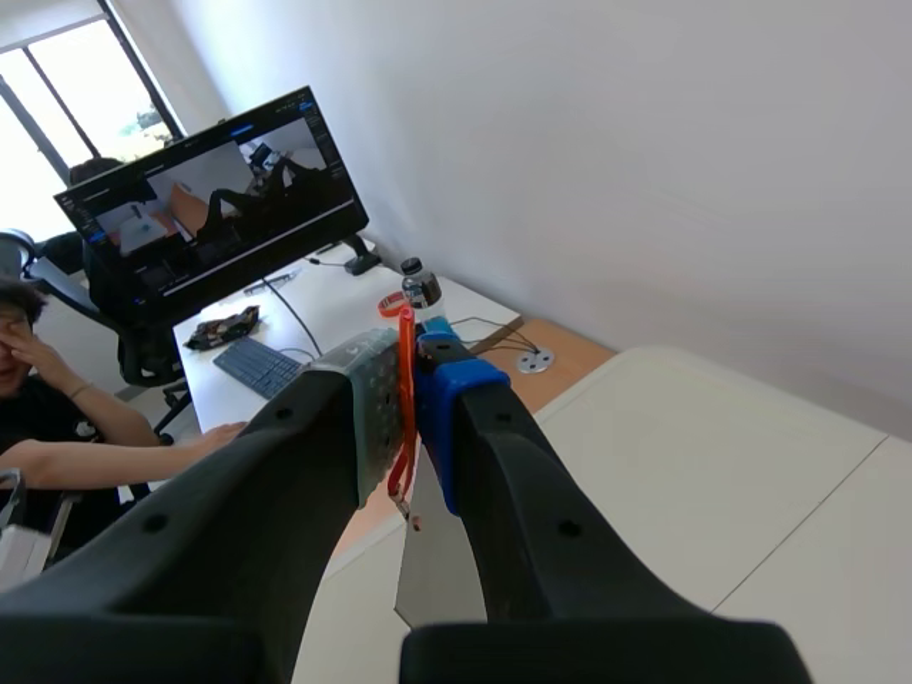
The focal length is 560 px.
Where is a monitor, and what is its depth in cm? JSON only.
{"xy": [191, 221], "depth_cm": 131.2}
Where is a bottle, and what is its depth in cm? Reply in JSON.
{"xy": [422, 291], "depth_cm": 107.8}
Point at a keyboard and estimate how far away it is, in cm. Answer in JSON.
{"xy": [254, 364], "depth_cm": 140.5}
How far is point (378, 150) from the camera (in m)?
1.429
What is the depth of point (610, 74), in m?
0.706
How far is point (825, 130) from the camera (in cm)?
52.8
